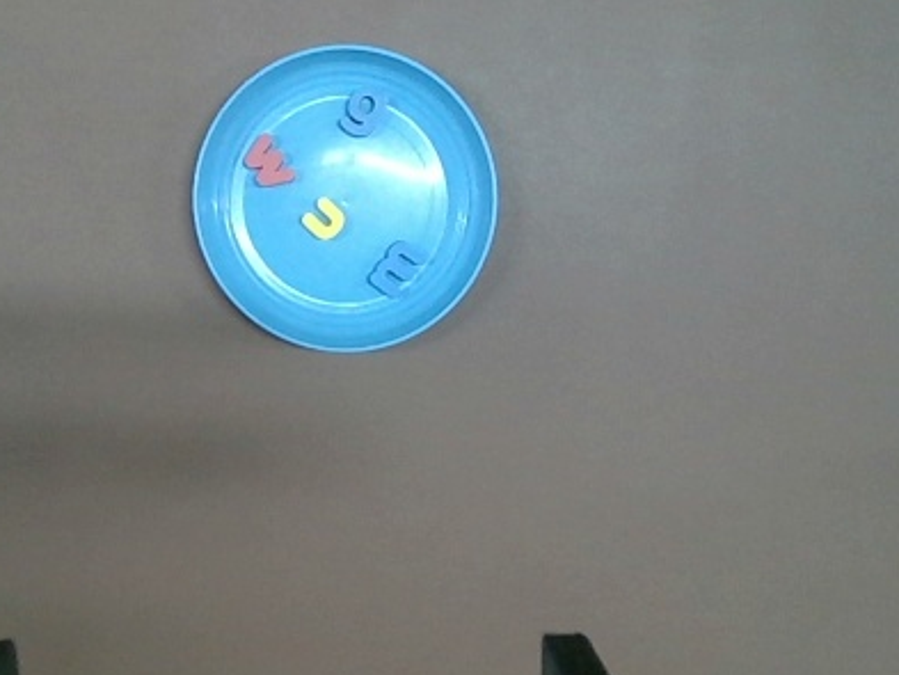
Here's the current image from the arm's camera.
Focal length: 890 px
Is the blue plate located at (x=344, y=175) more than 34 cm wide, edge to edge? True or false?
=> False.
